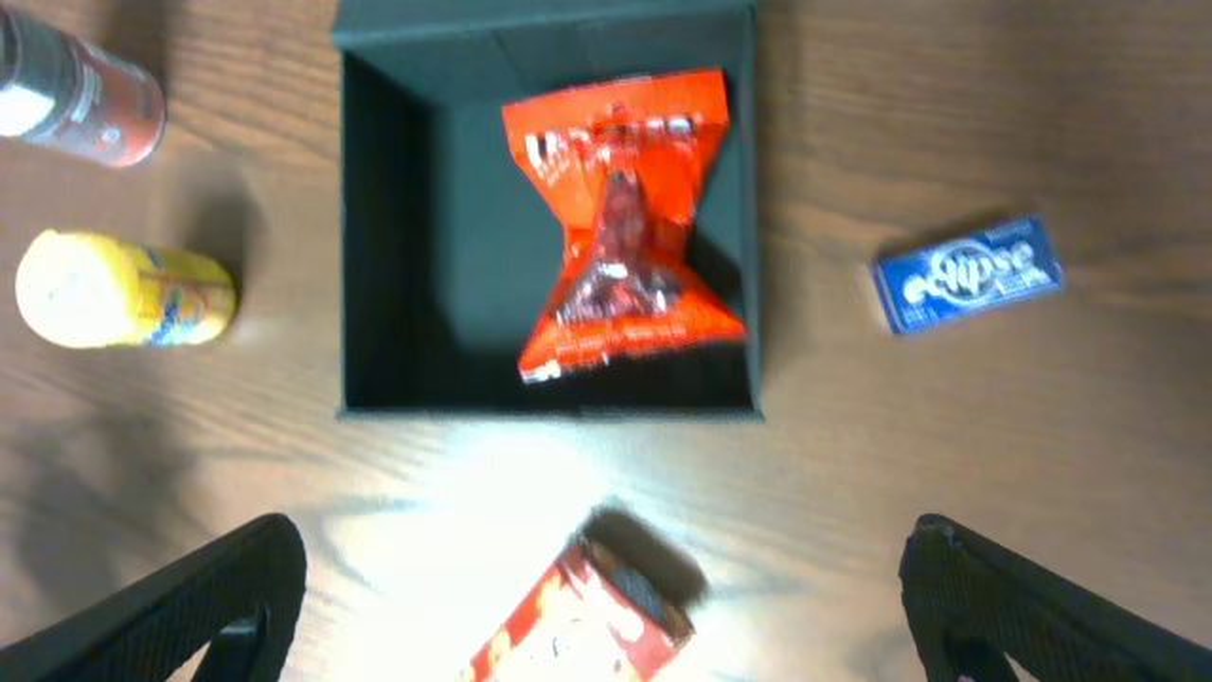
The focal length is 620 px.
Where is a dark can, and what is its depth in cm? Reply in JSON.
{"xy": [82, 101], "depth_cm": 34.8}
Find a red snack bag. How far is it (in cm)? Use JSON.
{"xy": [616, 141], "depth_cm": 30.4}
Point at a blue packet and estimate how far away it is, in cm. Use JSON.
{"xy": [987, 271], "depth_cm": 29.6}
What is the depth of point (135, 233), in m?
0.40
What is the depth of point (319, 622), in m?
0.38
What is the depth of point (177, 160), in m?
0.40
